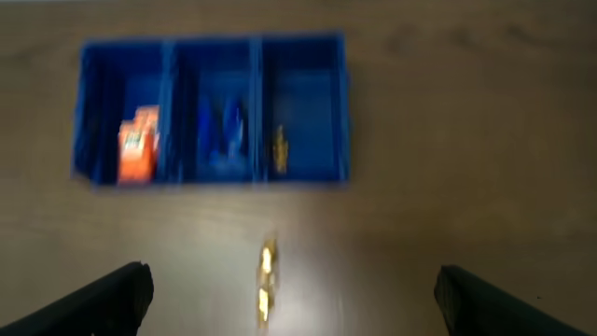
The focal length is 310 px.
real distance the orange candy at 138,153 to the blue three-compartment tray at 342,111 (millimetres):
243
more distant: the surface at 78,60 or the blue three-compartment tray at 342,111:
surface at 78,60
the orange candy at 138,153 z-depth (millimetres):
361
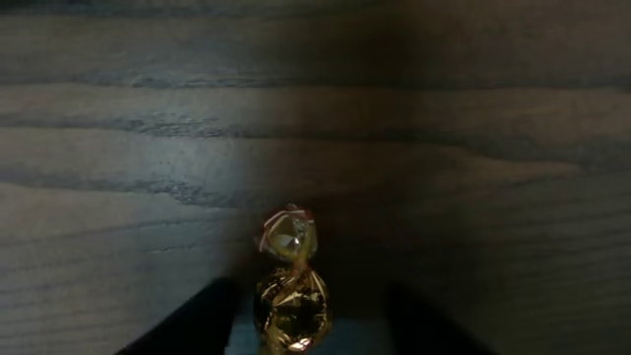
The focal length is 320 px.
real distance the surface at 457,66 to the gold candy at 292,295 (millimetres):
78
the gold candy at 292,295 z-depth (millimetres):
86
